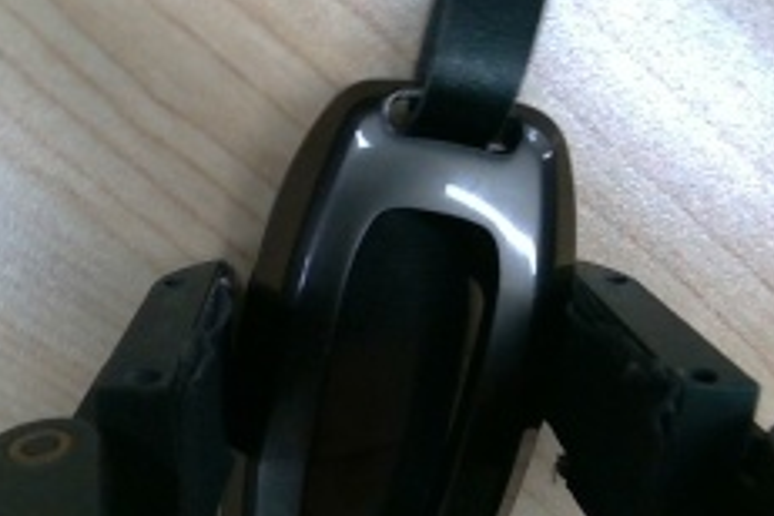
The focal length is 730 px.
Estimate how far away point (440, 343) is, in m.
0.081
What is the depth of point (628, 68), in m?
0.098
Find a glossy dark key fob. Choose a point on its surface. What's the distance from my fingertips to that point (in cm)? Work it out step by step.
Where the fingertips would meet: at (381, 316), depth ≈ 11.2 cm
Glossy dark key fob: at (380, 417), depth ≈ 8.3 cm
Forward = object depth - fingertip depth = 8.3 - 11.2 = -2.9 cm
Right of the fingertips ≈ -0.2 cm
Down from the fingertips ≈ 1.0 cm
Distance = √(forward² + right² + down²) = √((-2.9)² + (-0.2)² + 1.0²) = 3.1 cm
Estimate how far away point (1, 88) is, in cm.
10.1
